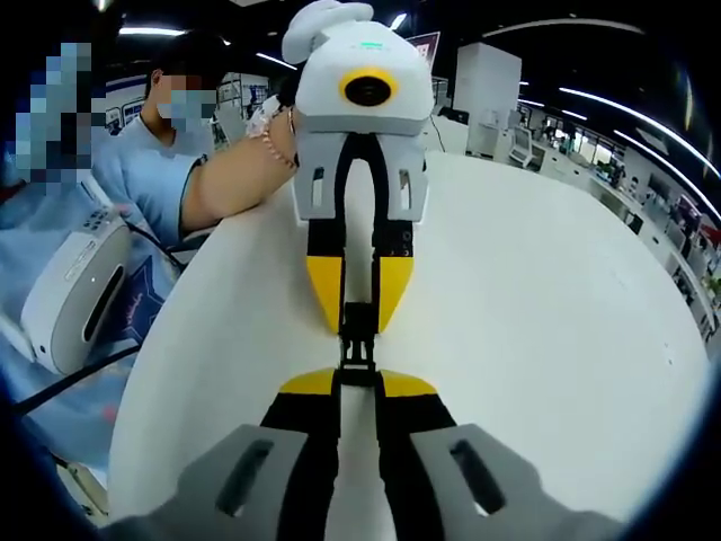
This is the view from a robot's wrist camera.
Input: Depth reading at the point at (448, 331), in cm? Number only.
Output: 15.3
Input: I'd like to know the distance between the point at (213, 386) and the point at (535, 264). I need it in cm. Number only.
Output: 31.5
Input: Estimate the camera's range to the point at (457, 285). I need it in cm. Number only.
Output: 18.7
